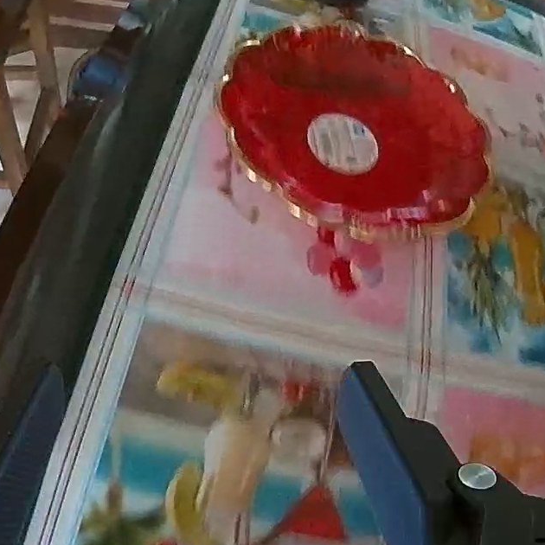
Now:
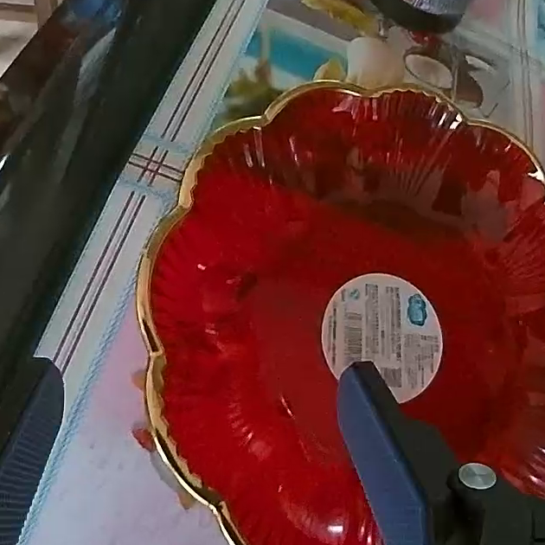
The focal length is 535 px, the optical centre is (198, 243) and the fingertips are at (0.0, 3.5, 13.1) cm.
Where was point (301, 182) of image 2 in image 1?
[284, 75]
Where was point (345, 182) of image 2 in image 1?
[308, 75]
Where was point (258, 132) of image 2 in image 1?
[257, 49]
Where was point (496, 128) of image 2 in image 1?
[386, 38]
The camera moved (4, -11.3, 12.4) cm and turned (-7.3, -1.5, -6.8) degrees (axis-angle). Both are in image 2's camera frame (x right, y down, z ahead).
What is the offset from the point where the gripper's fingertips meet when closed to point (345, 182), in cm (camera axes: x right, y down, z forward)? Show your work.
Same point in image 1: (308, 75)
Lens distortion: too large to triangulate
Depth ≈ 16.9 cm
Right of the camera ≈ 4.8 cm
Down from the camera ≈ -2.0 cm
From the fingertips = (right, down, depth) - fingertips = (4.8, -2.0, 16.9) - (0.0, 3.5, 13.1) = (4.8, -5.5, 3.8) cm
Between the fingers? no
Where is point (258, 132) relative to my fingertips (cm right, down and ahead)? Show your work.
Same point in image 1: (257, 49)
Lens distortion: too large to triangulate
Depth ≈ 15.5 cm
Right of the camera = (x - centre x) × depth / focal length = (258 - 198) × 15.5 / 535 = 1.7 cm
Down from the camera = (y - centre y) × depth / focal length = (132 - 243) × 15.5 / 535 = -3.2 cm
From the fingertips = (right, down, depth) - fingertips = (1.7, -3.2, 15.5) - (0.0, 3.5, 13.1) = (1.7, -6.7, 2.4) cm
Between the fingers? no
